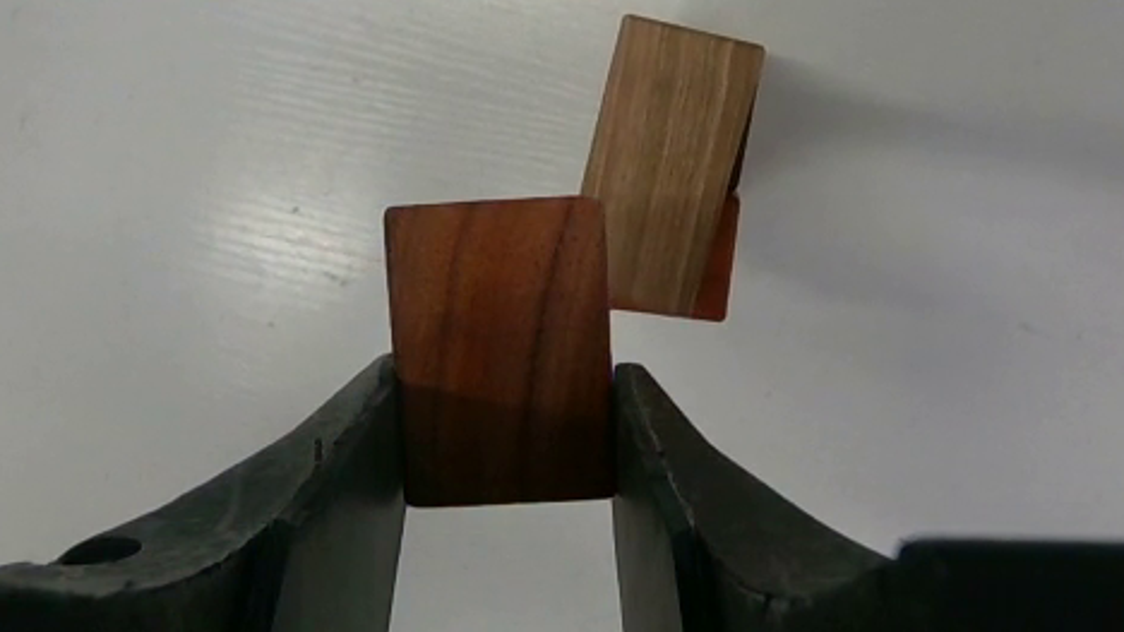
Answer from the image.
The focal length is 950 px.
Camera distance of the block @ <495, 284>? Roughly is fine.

About 13 cm

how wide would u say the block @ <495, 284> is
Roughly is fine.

About 3 cm

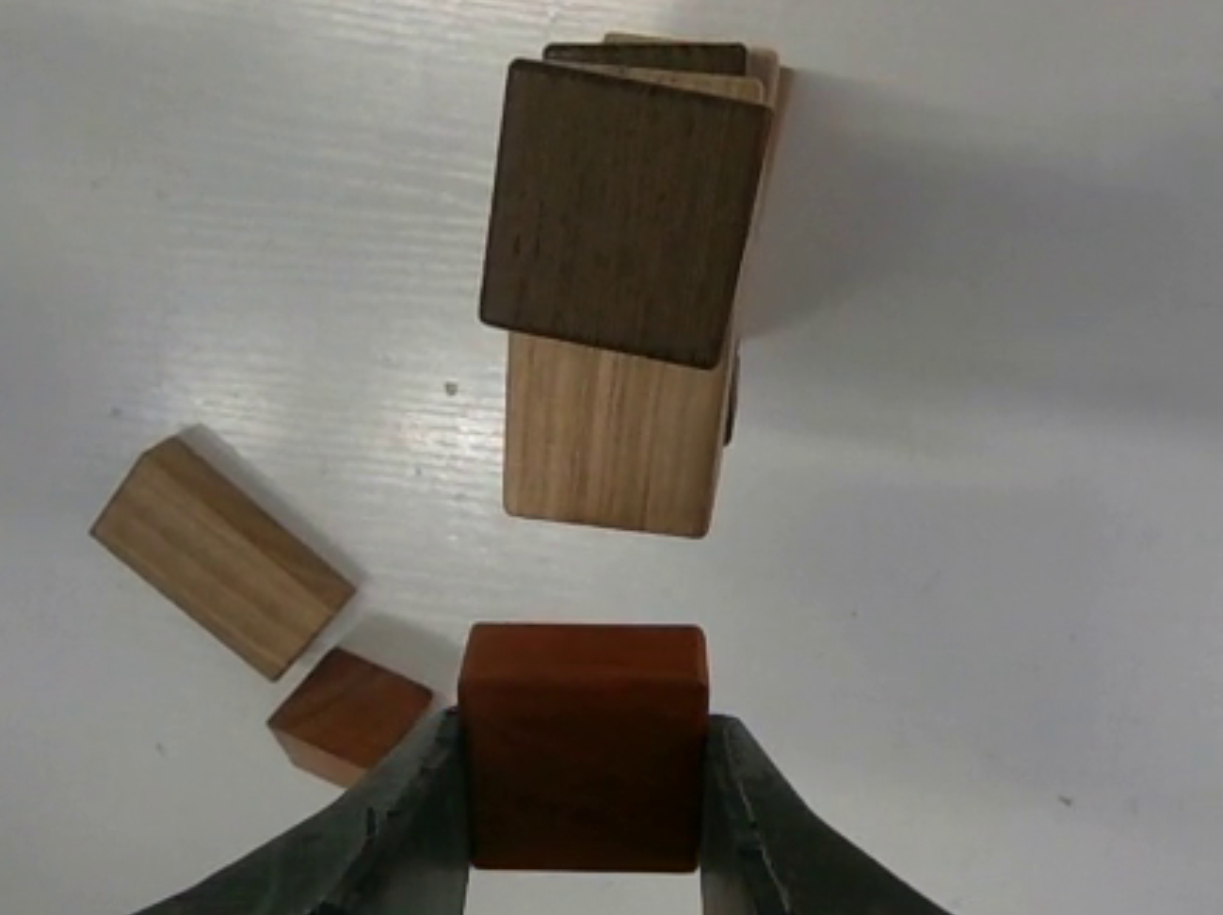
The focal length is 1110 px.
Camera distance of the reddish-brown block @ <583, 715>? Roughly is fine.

About 13 cm

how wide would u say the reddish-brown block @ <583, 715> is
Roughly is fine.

About 3 cm

